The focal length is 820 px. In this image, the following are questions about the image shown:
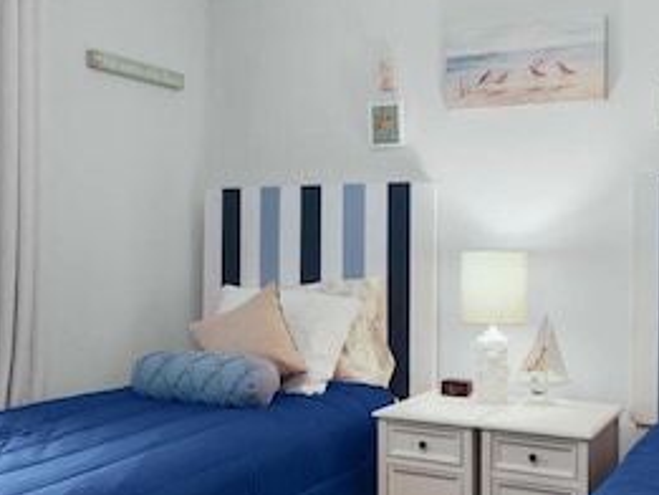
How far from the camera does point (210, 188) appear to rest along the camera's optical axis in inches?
154

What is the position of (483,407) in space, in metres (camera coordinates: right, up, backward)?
(0.55, -0.57, -2.83)

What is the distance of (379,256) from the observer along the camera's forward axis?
3402 millimetres

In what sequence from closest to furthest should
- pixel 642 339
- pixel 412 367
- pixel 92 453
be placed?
pixel 92 453
pixel 642 339
pixel 412 367

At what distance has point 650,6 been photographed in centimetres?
289

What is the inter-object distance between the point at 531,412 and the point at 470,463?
0.95ft

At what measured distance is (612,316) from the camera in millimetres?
2955

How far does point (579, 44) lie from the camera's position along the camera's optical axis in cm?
301

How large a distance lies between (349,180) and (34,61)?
130cm

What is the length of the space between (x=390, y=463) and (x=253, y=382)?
54 cm

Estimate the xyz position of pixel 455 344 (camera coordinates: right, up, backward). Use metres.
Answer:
(0.53, -0.40, -3.29)

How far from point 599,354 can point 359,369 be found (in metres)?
0.94

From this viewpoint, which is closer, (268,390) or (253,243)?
(268,390)

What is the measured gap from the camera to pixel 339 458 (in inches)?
108

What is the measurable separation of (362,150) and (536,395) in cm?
131

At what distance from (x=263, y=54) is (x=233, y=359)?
157cm

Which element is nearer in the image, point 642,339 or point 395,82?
point 642,339

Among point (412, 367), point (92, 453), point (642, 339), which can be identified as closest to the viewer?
point (92, 453)

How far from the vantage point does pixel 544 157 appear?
310 cm

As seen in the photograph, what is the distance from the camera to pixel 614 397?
2.95 meters

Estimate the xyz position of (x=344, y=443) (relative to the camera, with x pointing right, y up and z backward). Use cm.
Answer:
(6, -66, -278)

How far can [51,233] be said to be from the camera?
331 centimetres

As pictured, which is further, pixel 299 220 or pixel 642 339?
pixel 299 220
